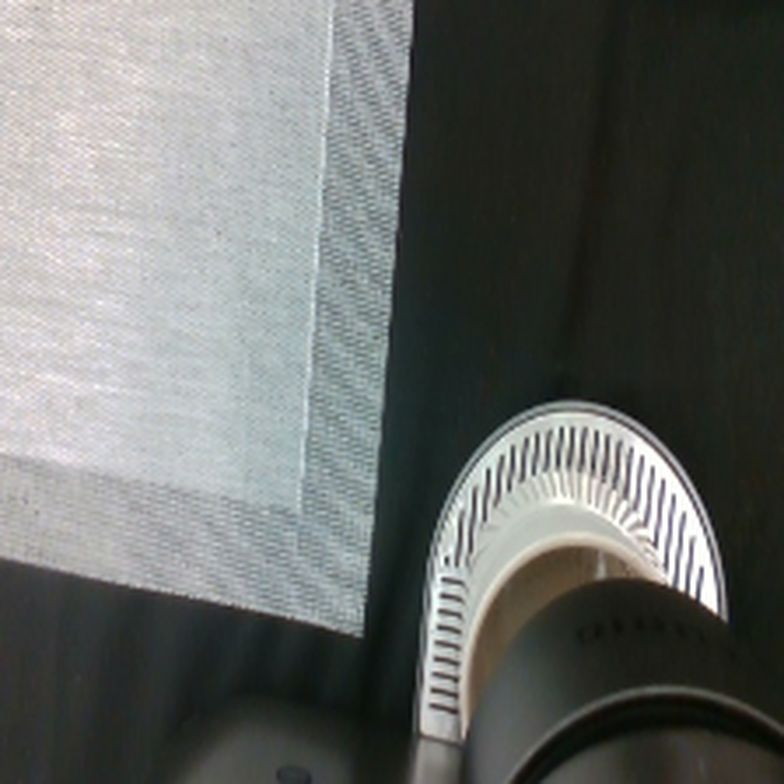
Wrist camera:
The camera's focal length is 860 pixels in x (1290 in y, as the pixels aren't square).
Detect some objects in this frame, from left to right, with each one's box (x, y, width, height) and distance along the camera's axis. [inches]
- silver woven placemat: [0, 0, 410, 634]; 18.5 in
- white slotted round object: [416, 402, 312, 340]; 16.8 in
- black cylindrical object: [462, 581, 322, 203]; 8.0 in

